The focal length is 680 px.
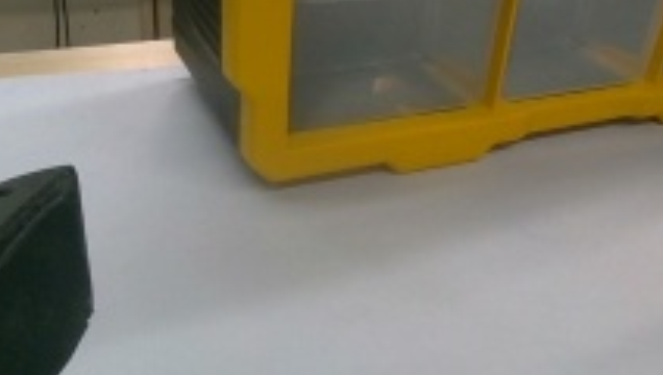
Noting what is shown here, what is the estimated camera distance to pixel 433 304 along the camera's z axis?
26.4 cm

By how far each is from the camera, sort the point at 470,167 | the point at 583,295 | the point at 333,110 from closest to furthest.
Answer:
the point at 583,295 < the point at 333,110 < the point at 470,167

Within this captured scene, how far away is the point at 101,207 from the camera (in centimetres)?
30.0

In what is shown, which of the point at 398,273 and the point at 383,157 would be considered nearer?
the point at 398,273

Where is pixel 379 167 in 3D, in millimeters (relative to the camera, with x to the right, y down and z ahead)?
(25, -11, 349)

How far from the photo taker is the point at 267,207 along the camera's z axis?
0.311 metres

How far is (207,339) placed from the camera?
0.785 feet

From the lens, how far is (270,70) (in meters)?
0.283

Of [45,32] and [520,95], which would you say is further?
[45,32]

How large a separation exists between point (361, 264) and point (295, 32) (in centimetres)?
10.4

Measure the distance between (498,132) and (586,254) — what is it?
3.43 inches

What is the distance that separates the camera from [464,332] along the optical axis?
0.252m

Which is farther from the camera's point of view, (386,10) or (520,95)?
(520,95)

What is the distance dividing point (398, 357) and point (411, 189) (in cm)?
11.1

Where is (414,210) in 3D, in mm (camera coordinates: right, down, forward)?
(38, 11, 316)

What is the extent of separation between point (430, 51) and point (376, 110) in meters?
0.039

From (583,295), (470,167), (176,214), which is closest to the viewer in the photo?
(583,295)

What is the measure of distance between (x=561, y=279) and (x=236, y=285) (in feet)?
0.435

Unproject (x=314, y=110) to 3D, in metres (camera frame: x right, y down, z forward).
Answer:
(-0.008, -0.036, 0.318)

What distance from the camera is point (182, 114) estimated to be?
0.382 meters

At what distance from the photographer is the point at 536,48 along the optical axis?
0.361 metres

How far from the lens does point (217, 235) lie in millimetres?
290
